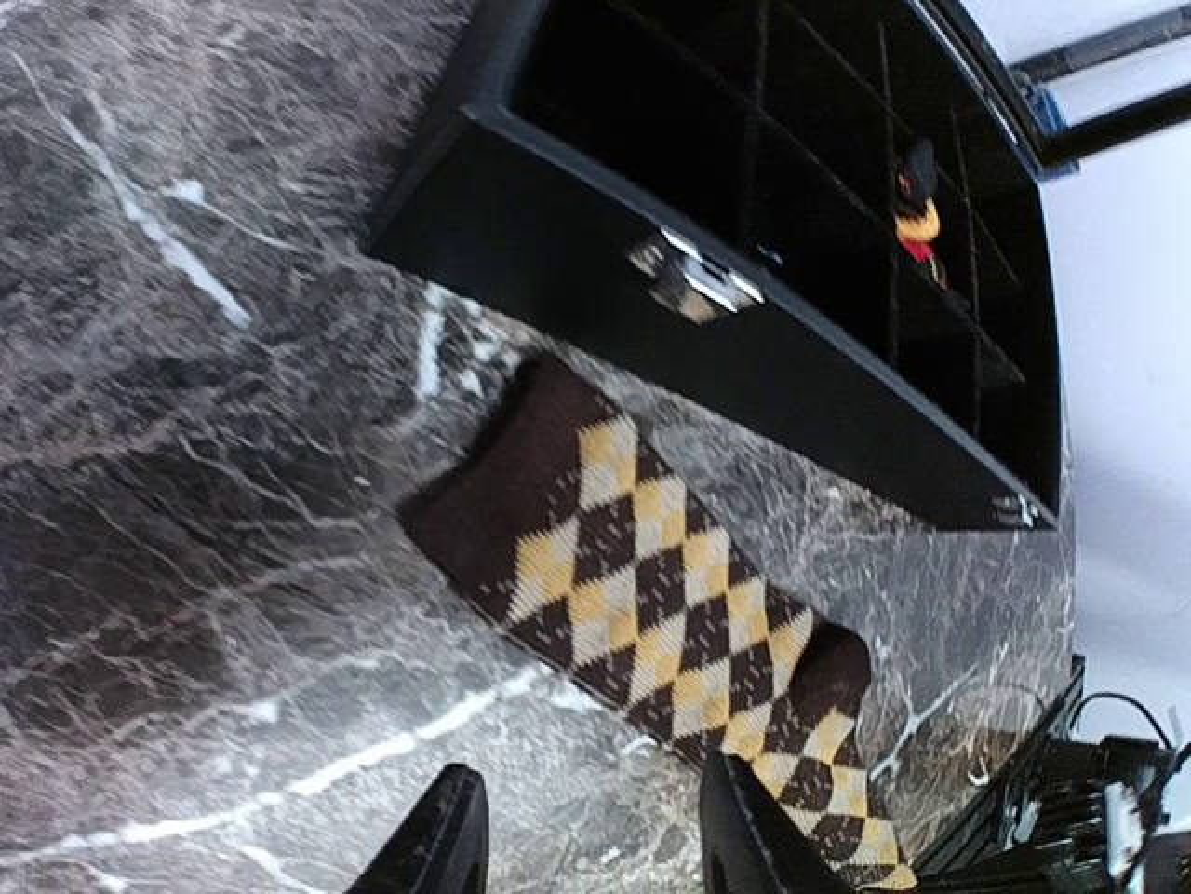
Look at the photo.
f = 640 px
Query: If a robot misplaced the metal latch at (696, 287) onto the marble's location, which direction in the image fixes it, right or left?
Result: right
Query: Moving the center of a region of interest from the marble over to the metal latch, is the horizontal move to the left or right?
Result: right
Query: If you crop this photo a little at a time from the bottom edge, which of the marble or the metal latch gets cut off first?
Result: the marble
